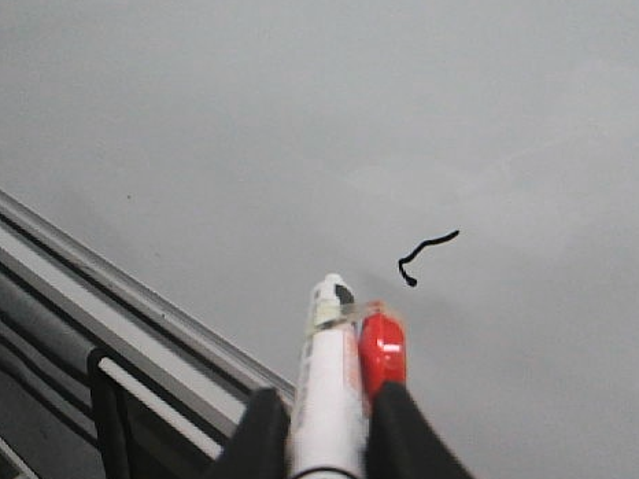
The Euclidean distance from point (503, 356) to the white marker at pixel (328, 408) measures 174 mm.
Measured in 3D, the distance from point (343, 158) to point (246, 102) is 56 mm.
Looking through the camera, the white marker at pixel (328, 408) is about 106 mm away.
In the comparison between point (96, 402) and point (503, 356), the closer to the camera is point (503, 356).
